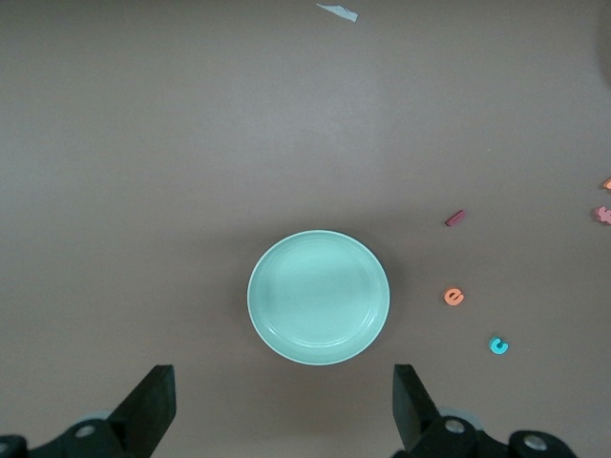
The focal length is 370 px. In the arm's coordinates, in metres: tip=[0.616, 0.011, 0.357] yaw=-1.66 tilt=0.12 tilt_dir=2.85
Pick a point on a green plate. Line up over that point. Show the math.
Green plate: pixel (319, 293)
Where the gripper would land: (307, 224)
Gap right in the picture ≈ 0.016 m
Gap up in the picture ≈ -0.100 m
Picture right, in the arm's axes = (cos(yaw), sin(yaw)) = (cos(-1.66), sin(-1.66)) = (-0.089, -0.996)
Picture up, in the arm's axes = (-sin(yaw), cos(yaw)) = (0.996, -0.089)
Move = gap right × picture right + gap up × picture up = 0.016 × (-0.089, -0.996) + (-0.100) × (0.996, -0.089) = (-0.101, -0.007) m
Target = tip + move = (0.616, 0.011) + (-0.101, -0.007) = (0.515, 0.004) m
Length of the move = √((-0.101)² + (-0.007)²) = 0.101 m
Lined up already (within 0.02 m)? 0.101 ≥ 0.02, so no
